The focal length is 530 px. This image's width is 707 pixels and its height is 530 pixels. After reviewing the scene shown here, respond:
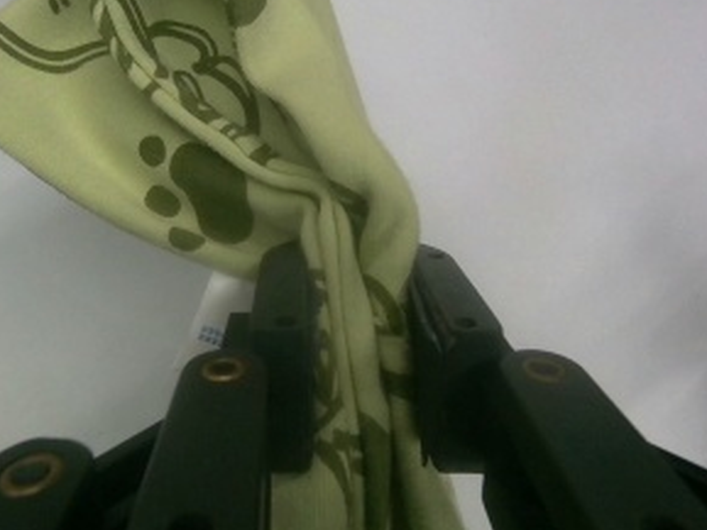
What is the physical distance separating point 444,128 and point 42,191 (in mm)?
201

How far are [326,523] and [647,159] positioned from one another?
14.32 inches

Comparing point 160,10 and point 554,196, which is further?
point 554,196

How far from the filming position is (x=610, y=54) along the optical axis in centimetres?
35.6

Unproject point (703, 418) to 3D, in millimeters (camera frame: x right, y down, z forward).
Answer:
(230, 102, 377)

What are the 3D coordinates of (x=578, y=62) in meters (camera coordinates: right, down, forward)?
(0.139, -0.127, 0.342)

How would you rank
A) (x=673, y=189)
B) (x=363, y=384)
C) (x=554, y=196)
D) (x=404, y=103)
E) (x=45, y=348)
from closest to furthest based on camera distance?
(x=363, y=384) → (x=45, y=348) → (x=404, y=103) → (x=554, y=196) → (x=673, y=189)

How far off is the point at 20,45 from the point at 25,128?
0.047 feet

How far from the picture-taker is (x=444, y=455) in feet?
0.27

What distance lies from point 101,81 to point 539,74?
294 mm

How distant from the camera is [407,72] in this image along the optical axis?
28.4cm

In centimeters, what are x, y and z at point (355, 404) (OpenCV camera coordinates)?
(0.0, 2.3, 8.7)

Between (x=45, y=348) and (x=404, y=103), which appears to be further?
(x=404, y=103)

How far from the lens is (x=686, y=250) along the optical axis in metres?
0.38

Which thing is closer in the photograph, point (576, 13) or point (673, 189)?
point (576, 13)

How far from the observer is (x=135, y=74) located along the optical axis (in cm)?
8.8

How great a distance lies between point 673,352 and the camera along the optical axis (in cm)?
36.7

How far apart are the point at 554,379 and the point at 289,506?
0.137 feet

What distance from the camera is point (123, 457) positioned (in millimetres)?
64

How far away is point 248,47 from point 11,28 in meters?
0.04

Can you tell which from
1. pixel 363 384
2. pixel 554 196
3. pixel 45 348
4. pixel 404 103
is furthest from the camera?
pixel 554 196

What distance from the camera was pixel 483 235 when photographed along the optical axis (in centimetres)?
30.1

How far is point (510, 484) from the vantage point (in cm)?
7.1
